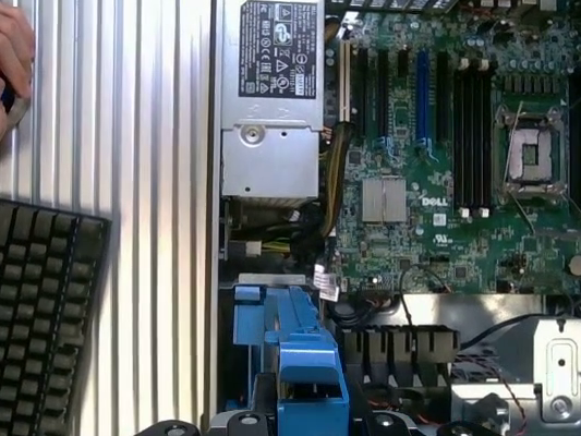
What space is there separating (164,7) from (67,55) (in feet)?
0.362

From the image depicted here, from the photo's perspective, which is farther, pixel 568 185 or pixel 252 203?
pixel 568 185

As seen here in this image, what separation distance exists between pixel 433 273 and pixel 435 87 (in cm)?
18.5

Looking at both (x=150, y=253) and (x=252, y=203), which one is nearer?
(x=252, y=203)

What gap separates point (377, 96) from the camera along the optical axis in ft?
1.410

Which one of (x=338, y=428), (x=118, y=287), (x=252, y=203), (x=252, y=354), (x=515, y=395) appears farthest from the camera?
(x=118, y=287)

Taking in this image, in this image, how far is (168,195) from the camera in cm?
43.2

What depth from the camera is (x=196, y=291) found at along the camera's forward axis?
17.02 inches

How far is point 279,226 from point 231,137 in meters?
0.088

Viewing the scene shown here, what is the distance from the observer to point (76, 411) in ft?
1.366

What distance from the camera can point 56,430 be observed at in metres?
0.383

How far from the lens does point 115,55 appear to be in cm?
42.9

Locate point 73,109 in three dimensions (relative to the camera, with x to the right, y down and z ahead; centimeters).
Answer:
(-22.0, -11.0, 42.3)

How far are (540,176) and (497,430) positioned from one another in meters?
0.261

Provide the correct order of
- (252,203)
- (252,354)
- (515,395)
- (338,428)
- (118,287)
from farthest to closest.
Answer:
(118,287)
(515,395)
(252,203)
(252,354)
(338,428)

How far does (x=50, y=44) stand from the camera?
0.422 m

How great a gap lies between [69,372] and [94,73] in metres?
0.294

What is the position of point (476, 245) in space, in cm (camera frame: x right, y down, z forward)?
(18.6, 2.8, 43.6)

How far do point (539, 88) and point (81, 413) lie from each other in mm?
568

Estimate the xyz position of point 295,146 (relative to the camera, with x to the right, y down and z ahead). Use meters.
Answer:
(0.003, -0.046, 0.276)

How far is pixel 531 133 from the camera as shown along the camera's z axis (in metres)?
0.443

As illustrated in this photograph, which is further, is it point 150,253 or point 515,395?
point 150,253

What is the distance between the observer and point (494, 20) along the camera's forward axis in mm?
438
